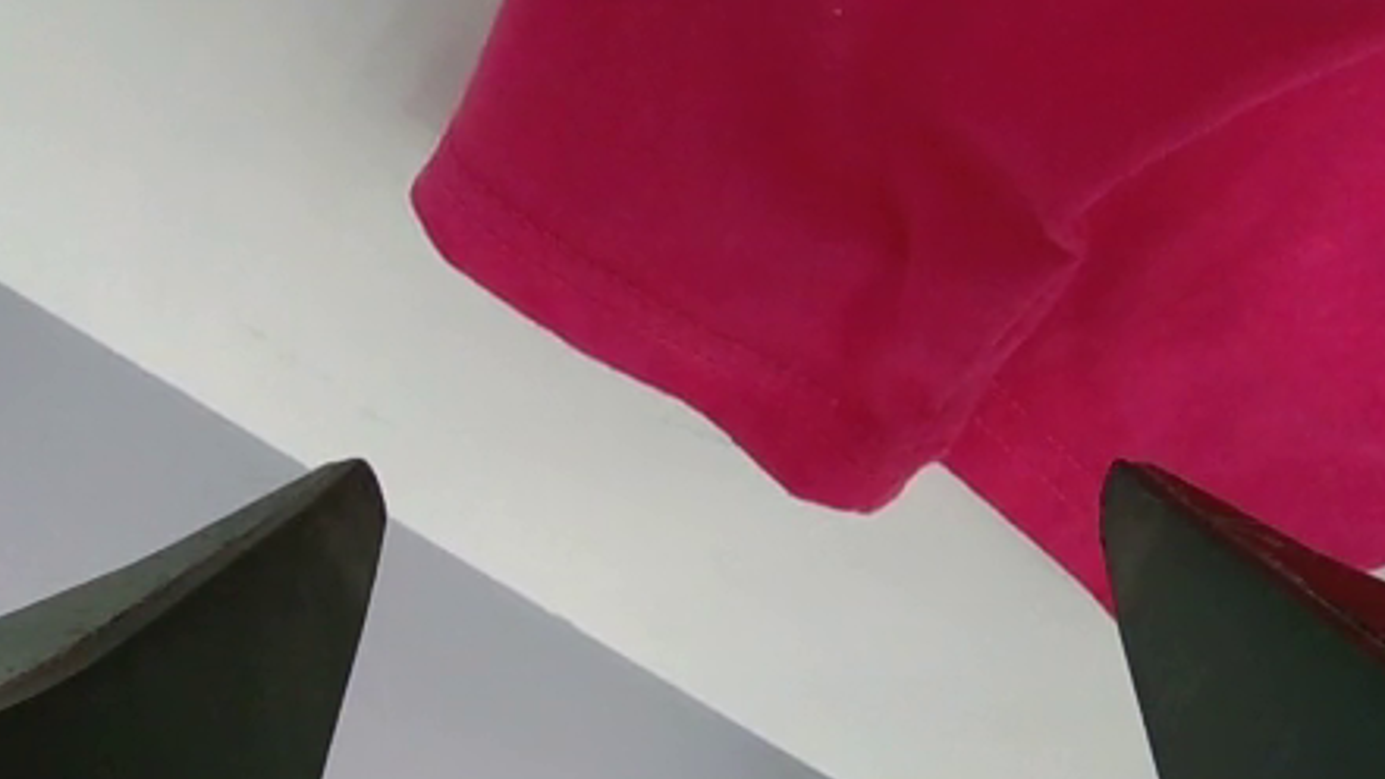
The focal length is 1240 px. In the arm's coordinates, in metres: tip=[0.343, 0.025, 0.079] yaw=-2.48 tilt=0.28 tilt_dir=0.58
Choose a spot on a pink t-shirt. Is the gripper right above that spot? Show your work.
Pink t-shirt: at (1100, 17)
Spot straight below the gripper: (831, 211)
Error right in the image ≈ 0.031 m
Error up in the image ≈ 0.038 m
Image right, in the arm's axes = (cos(yaw), sin(yaw)) = (cos(-2.48), sin(-2.48)) = (-0.789, -0.614)
Image up, in the arm's axes = (-sin(yaw), cos(yaw)) = (0.614, -0.789)
Move = error right × image right + error up × image up = 0.031 × (-0.789, -0.614) + 0.038 × (0.614, -0.789) = (-0.001, -0.049) m
Goal = tip + move = (0.343, 0.025) + (-0.001, -0.049) = (0.342, -0.024) m
Length of the move = √((-0.001)² + (-0.049)²) = 0.049 m
Lined up (within 0.02 m)? 0.049 ≥ 0.02, so no
